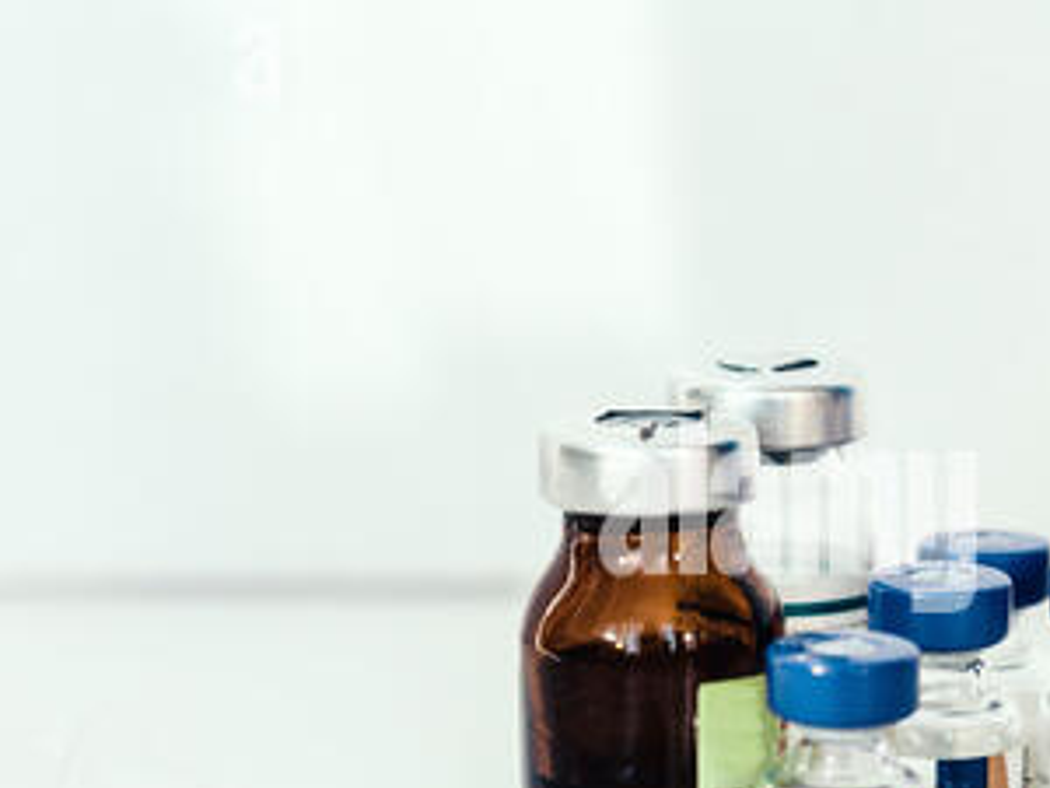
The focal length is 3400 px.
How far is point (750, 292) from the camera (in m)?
0.432
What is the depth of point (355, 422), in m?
0.442
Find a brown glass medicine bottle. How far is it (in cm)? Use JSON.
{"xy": [649, 712], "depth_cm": 31.6}
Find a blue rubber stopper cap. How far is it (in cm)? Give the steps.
Position in the image: (841, 681)
Endpoints: (768, 677), (915, 681)
Apparent size = sqrt((915 - 768)^2 + (681 - 677)^2) = 147 px
Physical size: about 1.3 cm
Distance = focal length * physical size / apparent size = 3400 * 1.3 / 147 = 30.1 cm
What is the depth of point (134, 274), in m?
0.437
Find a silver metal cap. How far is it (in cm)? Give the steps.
Position in the image: (649, 464)
Endpoints: (544, 467), (757, 460)
Apparent size = sqrt((757 - 544)^2 + (467 - 460)^2) = 213 px
Physical size: about 2.0 cm
Distance = focal length * physical size / apparent size = 3400 * 2.0 / 213 = 31.9 cm
